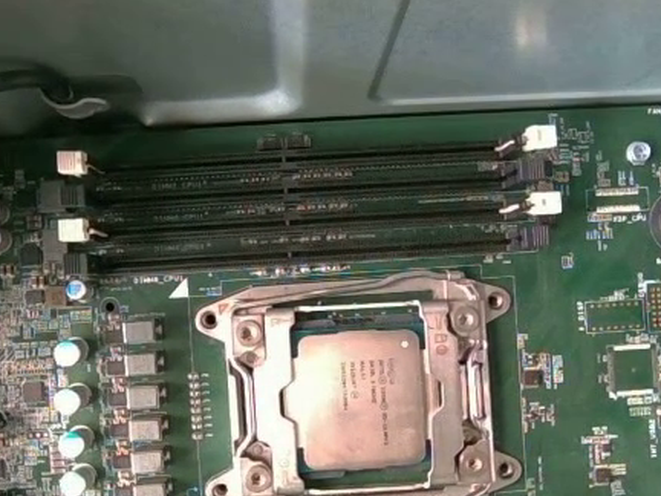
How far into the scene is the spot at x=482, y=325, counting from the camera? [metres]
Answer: around 0.196 m
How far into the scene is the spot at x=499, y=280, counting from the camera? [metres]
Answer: around 0.203 m
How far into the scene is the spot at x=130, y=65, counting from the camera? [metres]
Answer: around 0.166 m
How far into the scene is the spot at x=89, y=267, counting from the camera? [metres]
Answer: around 0.178 m
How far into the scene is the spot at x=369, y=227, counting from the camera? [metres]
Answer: around 0.199 m
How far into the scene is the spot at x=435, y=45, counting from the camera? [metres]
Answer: around 0.157 m
